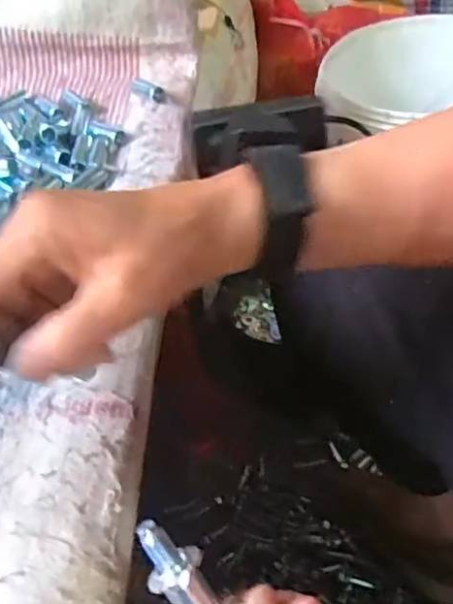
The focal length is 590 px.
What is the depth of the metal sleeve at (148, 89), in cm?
49.6
